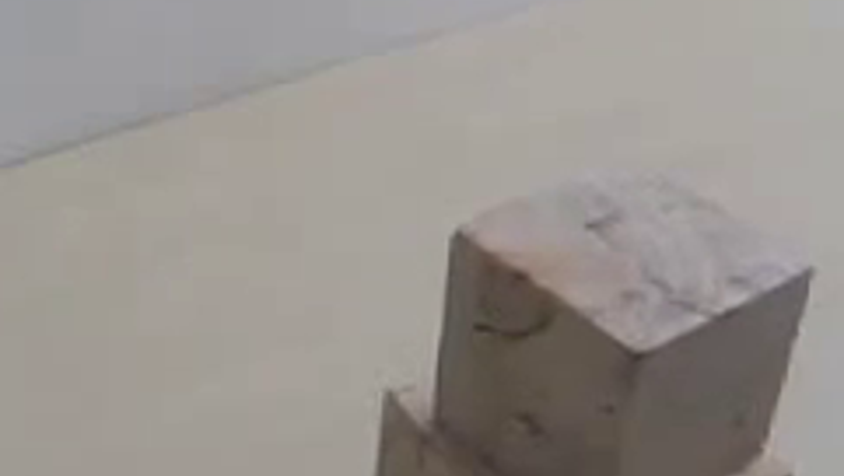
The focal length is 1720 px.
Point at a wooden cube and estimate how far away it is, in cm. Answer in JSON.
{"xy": [618, 320], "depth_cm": 25.6}
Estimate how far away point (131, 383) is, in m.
0.611
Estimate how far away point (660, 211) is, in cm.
27.8
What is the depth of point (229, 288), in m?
0.656
